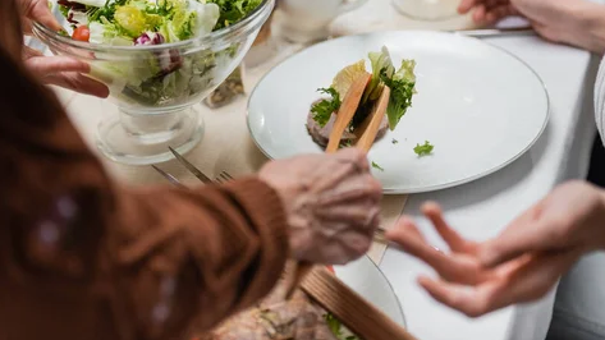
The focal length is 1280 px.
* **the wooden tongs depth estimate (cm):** 112.3
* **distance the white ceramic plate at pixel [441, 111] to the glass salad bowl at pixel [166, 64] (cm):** 27.1
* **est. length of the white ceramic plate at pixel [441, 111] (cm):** 28.1
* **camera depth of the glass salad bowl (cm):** 110.1
